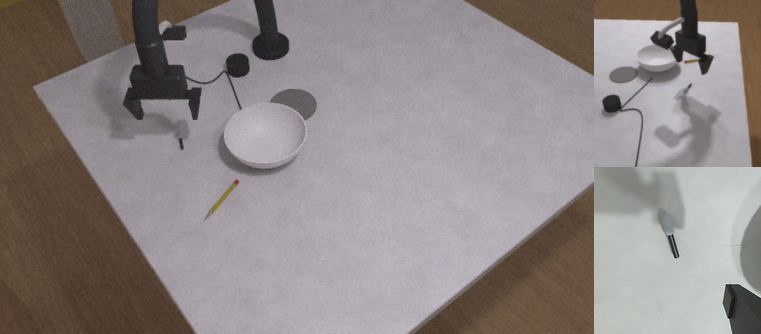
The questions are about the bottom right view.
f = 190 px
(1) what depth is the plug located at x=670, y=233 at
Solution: 201 mm from the camera.
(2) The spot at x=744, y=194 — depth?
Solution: 193 mm, roughly.
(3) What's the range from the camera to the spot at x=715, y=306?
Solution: About 258 mm from the camera.
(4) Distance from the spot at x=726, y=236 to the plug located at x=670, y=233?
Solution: I'd say 62 mm.
